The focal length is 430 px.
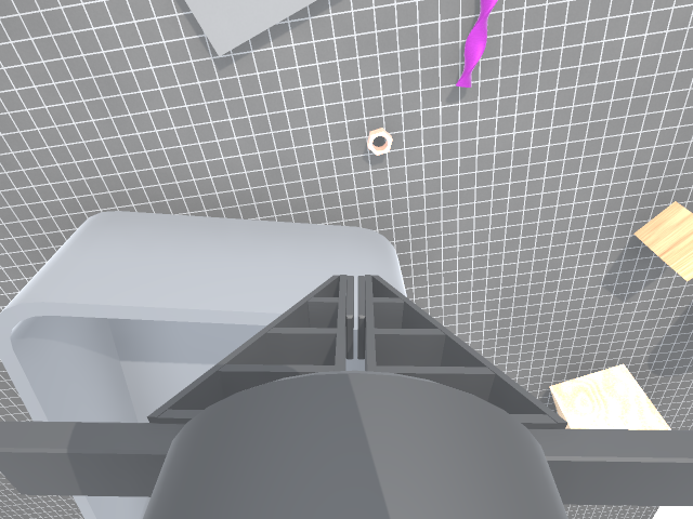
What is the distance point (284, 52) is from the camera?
0.169 meters

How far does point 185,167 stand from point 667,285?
266 mm

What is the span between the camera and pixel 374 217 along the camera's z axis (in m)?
0.213

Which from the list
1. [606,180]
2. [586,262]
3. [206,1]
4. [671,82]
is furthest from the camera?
[586,262]

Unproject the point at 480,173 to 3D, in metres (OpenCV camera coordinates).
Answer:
(0.062, -0.040, 0.201)

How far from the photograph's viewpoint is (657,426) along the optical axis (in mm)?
247

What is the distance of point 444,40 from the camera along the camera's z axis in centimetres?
16.8

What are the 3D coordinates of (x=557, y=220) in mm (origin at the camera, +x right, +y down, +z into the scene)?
(106, -20, 217)

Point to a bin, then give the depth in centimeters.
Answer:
(164, 287), 16.4 centimeters

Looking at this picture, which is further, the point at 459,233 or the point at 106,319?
the point at 106,319

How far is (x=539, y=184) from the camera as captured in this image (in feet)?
0.674

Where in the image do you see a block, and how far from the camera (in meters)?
(671, 238), 0.206 meters

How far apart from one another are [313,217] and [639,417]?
0.738ft

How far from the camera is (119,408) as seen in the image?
0.264 m

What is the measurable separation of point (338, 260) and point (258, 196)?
51 mm

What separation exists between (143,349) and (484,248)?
0.204 meters

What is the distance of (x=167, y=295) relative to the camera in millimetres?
160

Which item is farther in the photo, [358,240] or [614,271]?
[614,271]

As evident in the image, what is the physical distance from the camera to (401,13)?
162 mm

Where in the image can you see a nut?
(384,146)
